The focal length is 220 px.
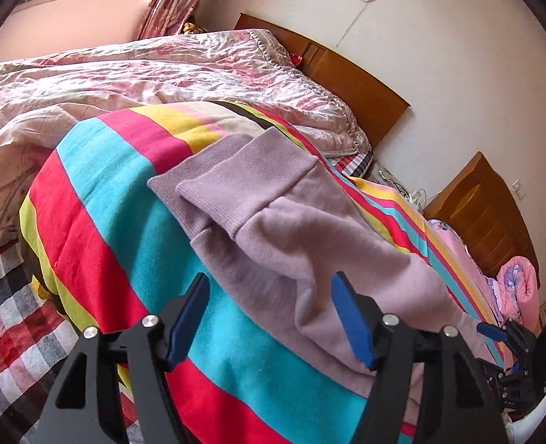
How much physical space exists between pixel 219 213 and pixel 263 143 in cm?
9.8

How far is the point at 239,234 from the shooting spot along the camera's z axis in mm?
133

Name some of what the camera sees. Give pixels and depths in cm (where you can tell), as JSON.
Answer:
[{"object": "crumpled pink quilt", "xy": [127, 73], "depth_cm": 53.7}, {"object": "striped blanket", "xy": [120, 207], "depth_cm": 13.3}, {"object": "wooden headboard", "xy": [481, 218]}, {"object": "checked sheet", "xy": [12, 308]}]

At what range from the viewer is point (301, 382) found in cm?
12.6

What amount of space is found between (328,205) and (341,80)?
147.0cm

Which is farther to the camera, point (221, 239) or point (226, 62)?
point (226, 62)

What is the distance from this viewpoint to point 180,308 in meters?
0.082

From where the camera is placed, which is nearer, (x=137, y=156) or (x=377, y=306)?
(x=377, y=306)

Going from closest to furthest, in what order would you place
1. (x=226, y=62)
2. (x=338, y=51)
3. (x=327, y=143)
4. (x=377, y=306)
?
(x=377, y=306) → (x=327, y=143) → (x=226, y=62) → (x=338, y=51)

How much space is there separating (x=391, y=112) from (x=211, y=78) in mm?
1149

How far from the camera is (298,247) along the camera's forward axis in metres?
0.152

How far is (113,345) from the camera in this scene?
5.9cm

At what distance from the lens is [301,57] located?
4.193 feet

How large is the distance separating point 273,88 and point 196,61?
0.459 metres

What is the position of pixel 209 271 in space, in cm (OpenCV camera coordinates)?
(-4.2, 3.3, 14.3)

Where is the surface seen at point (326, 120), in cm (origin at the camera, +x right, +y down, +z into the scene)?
(26.2, -49.5, 99.4)

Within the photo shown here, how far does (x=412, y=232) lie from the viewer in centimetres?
39.9

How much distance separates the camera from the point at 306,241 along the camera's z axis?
15.7 cm
